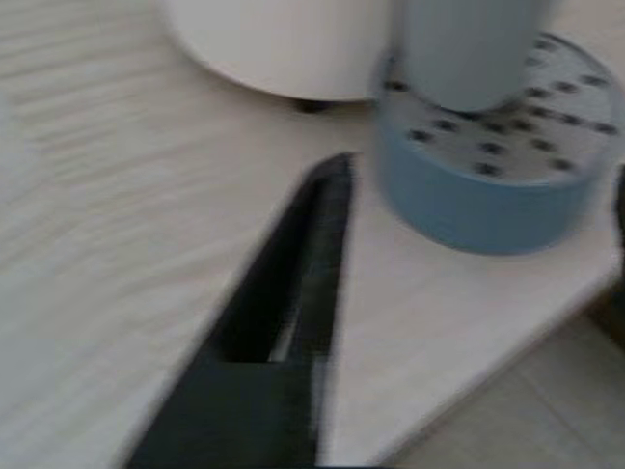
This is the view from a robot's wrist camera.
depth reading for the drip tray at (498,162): 27.0 cm
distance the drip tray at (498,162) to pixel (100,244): 18.6 cm
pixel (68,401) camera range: 26.7 cm
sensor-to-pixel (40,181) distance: 33.9 cm
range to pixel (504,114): 29.2 cm
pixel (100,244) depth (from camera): 31.3 cm
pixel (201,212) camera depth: 32.2 cm
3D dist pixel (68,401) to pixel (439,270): 16.1 cm
